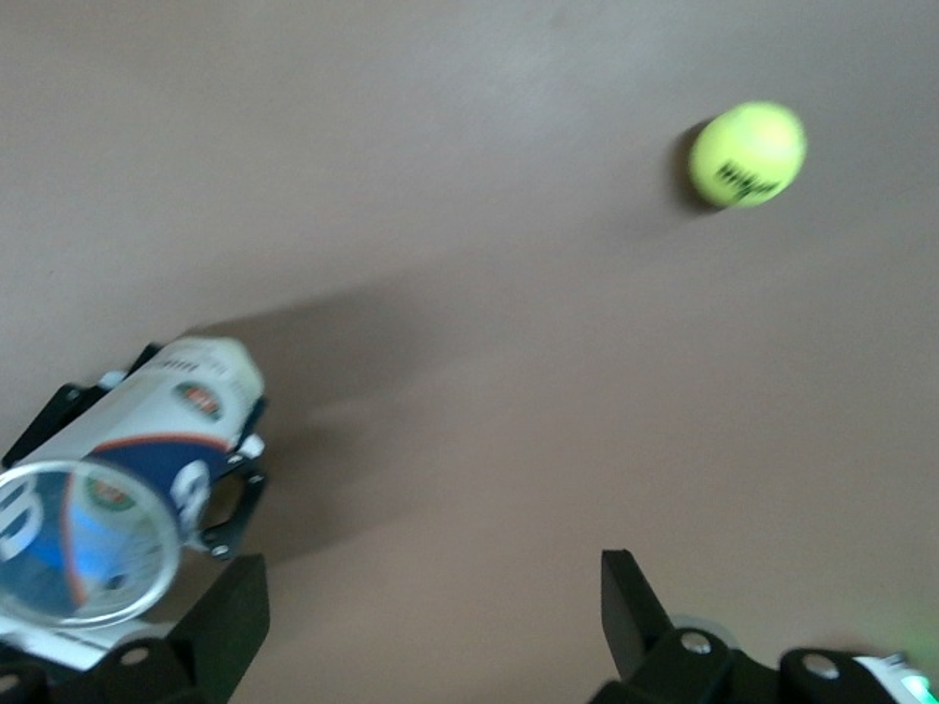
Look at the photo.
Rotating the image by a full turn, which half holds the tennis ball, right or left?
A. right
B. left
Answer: A. right
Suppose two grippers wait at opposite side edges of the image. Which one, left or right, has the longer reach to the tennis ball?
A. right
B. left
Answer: B. left
